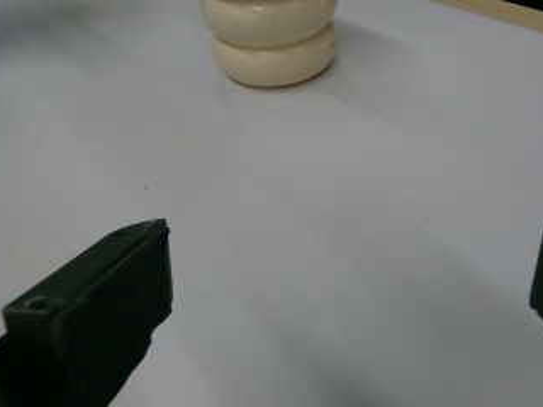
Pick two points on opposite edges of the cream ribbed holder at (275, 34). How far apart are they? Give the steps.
Actual span ~ 9.3 cm
Edge pixels: (212, 43), (335, 43)
Span in pixels = 335 - 212 = 123 px
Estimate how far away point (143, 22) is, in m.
0.388
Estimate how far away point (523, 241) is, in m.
0.186
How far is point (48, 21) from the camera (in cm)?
40.9
